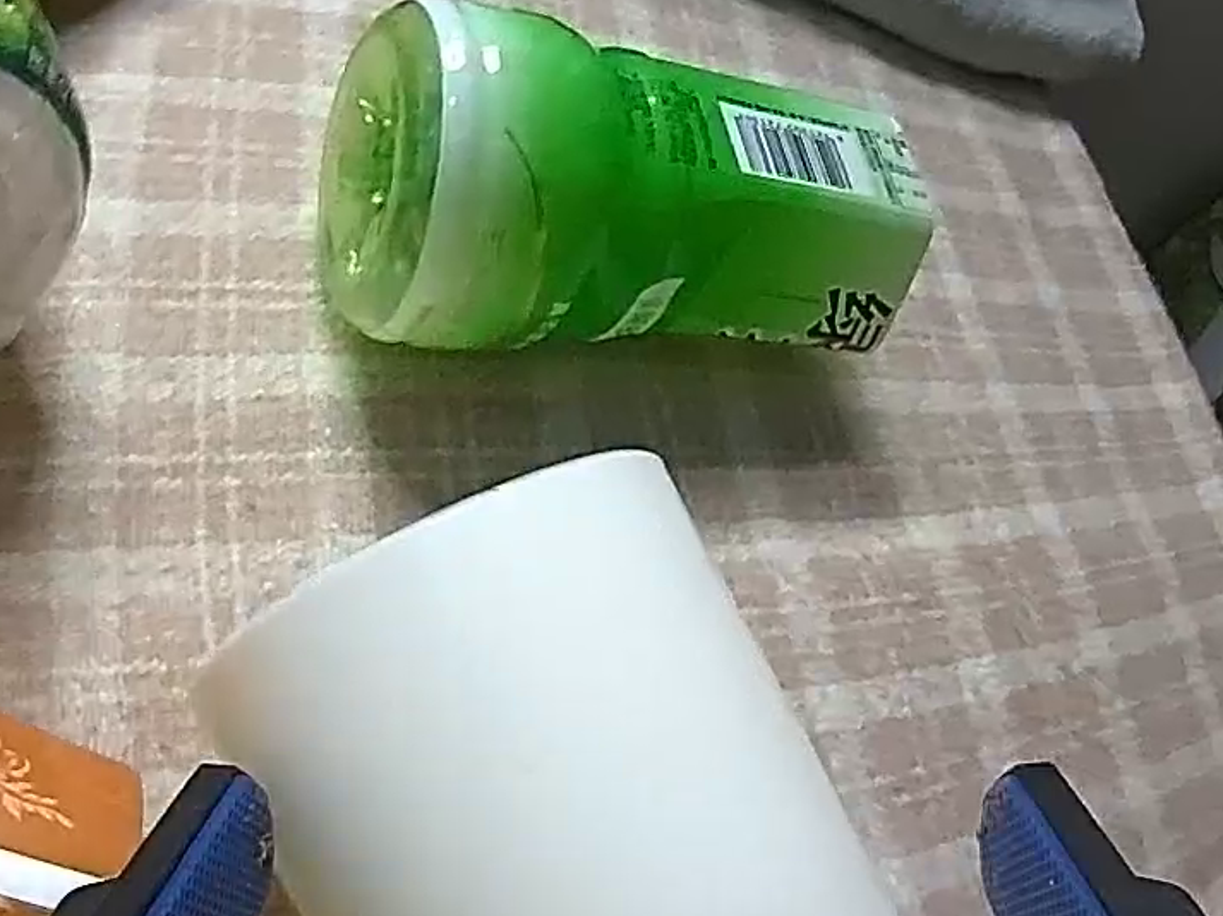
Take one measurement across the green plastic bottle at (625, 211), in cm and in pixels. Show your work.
True span ≈ 5.4 cm
Edges: (616, 337), (638, 53)
Span in pixels = √((638 − 616)² + (337 − 53)²) = 285 px
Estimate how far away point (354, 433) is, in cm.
19.4
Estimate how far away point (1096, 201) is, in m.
0.373
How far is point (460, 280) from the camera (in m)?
0.169
